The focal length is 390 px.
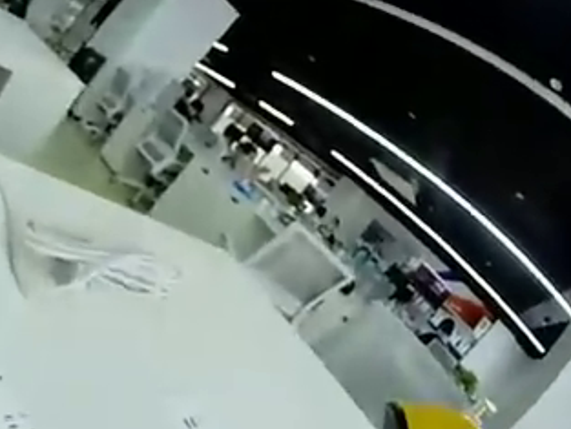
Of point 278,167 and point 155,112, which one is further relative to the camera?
point 278,167

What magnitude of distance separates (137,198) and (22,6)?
3.634m

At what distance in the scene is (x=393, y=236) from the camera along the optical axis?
16.722 ft

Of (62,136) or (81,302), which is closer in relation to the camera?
(81,302)

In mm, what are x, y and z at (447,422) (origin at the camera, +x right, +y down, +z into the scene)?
(54, 60, 99)

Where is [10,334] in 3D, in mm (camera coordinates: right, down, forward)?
(-227, 102, 252)

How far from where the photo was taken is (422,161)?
4.767m

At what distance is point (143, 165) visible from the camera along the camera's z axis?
358.9 cm

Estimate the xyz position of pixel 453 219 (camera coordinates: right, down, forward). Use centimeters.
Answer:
(219.9, 3.3, 466.8)

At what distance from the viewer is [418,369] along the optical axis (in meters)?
0.950

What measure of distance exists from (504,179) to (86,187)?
12.719 ft

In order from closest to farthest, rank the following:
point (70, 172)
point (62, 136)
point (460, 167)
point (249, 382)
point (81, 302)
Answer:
1. point (81, 302)
2. point (249, 382)
3. point (70, 172)
4. point (62, 136)
5. point (460, 167)

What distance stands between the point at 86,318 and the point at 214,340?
0.239 metres

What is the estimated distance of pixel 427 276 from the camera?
469.8cm

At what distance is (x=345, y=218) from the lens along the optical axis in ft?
17.403

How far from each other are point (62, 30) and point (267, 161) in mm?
3577

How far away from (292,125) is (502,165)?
284.3 cm

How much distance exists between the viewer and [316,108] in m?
5.097

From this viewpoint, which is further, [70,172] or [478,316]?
[478,316]

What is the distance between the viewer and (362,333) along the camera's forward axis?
3.549ft

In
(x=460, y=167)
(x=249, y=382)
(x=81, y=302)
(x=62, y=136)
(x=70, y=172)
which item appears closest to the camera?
(x=81, y=302)

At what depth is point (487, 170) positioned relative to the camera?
3.555 metres

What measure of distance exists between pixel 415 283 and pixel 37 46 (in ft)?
15.450
